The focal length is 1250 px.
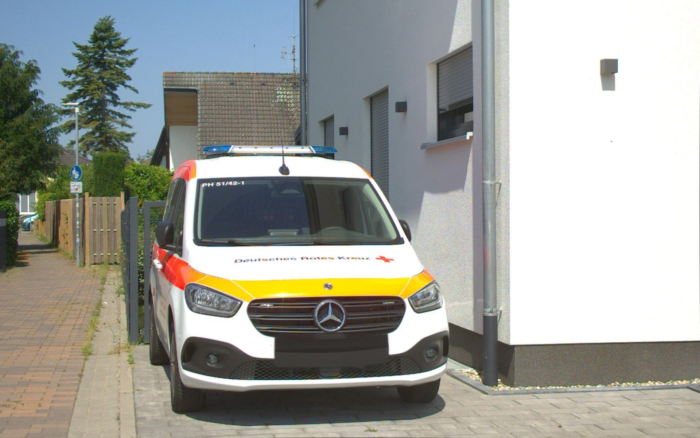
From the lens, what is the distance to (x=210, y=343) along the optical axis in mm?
7587

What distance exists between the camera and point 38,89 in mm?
44074

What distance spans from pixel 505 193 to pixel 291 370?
8.02ft

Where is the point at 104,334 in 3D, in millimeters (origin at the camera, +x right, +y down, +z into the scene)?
(-2739, 1344, 14073)

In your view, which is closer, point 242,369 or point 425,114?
point 242,369

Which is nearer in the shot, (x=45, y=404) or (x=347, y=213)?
(x=45, y=404)

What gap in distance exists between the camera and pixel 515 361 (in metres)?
9.39

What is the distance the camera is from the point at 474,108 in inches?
432

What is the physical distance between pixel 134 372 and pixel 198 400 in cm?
260

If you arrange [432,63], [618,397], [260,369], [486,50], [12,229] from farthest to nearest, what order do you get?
[12,229], [432,63], [486,50], [618,397], [260,369]

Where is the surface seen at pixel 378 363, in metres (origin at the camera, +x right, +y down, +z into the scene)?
(0.19, 0.91, 7.68)

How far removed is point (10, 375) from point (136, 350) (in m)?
1.67

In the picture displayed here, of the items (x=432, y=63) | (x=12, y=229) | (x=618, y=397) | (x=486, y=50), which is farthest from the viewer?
(x=12, y=229)

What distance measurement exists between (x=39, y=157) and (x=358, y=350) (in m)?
33.9

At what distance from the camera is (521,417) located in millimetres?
8203

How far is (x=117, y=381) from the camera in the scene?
10.4 metres

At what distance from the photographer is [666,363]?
30.6ft

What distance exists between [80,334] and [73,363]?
2.85m

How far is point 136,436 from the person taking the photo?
736 centimetres

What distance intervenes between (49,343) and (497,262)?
19.7 feet

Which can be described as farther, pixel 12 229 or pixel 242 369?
pixel 12 229

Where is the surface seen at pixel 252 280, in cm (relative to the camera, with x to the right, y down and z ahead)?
(-59, 41, 776)

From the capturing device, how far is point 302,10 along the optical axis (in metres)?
20.4
